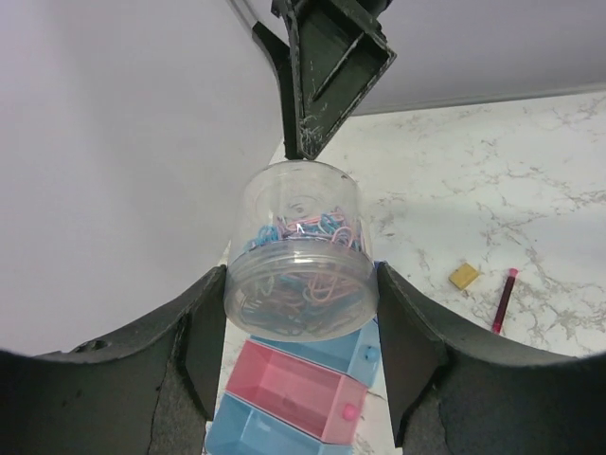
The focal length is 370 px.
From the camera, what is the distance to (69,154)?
0.516m

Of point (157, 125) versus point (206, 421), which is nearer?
point (206, 421)

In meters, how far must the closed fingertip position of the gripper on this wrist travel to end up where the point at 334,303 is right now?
0.022

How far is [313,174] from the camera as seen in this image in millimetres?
152

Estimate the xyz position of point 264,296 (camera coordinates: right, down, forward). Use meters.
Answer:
(-0.015, 0.023, 0.128)

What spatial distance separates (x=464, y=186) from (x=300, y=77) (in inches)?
16.85

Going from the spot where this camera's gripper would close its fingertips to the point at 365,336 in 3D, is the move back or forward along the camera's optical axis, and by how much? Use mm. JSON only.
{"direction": "forward", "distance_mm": 306}

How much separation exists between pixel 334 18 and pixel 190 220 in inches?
21.21

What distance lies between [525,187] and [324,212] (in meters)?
0.497

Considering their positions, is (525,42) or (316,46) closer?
(316,46)

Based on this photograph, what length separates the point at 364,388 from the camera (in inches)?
18.48

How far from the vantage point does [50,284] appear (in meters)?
0.513

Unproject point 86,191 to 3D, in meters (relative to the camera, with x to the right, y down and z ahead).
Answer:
(-0.325, -0.054, 0.539)

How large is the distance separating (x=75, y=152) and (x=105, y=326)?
0.270m

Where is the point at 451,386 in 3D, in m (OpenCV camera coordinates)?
(0.026, 0.029, 0.068)

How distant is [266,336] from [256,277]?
0.037m

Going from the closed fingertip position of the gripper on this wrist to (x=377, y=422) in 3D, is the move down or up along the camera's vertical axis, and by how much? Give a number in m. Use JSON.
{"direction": "down", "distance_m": 0.221}

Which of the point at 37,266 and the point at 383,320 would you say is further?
the point at 37,266

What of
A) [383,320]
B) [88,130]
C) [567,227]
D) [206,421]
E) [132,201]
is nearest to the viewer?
[206,421]

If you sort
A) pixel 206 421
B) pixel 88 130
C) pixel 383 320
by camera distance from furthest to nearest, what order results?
pixel 88 130, pixel 383 320, pixel 206 421

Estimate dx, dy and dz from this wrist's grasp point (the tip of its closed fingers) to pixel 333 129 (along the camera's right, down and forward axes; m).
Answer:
(0.018, -0.082, 0.086)

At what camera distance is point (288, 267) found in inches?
4.73

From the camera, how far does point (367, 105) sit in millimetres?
850

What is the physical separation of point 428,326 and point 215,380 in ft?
0.221

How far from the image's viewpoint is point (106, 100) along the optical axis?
1.802ft

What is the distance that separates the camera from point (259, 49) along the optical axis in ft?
2.605

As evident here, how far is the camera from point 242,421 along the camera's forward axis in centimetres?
53.1
